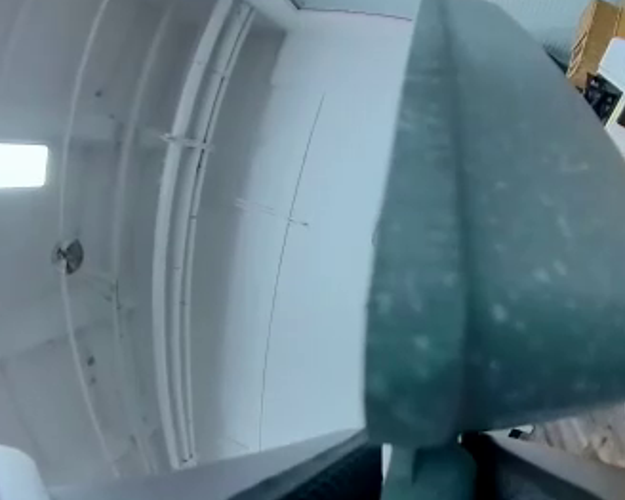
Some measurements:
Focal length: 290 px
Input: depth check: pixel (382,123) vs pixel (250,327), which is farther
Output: pixel (250,327)
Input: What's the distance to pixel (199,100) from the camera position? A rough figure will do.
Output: about 1.8 m
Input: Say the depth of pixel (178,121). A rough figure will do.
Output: about 1.8 m
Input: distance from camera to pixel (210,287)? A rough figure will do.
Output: about 2.5 m
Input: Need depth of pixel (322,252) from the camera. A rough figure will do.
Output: about 2.0 m
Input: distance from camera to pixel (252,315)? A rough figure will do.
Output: about 2.3 m
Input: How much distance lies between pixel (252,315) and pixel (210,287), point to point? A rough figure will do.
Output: about 0.4 m
